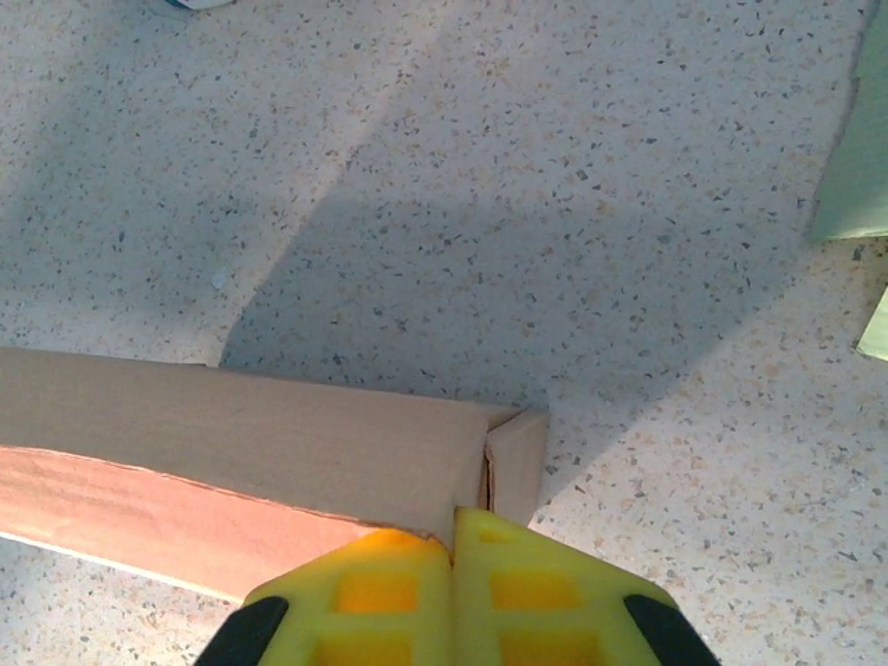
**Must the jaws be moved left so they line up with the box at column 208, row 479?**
yep

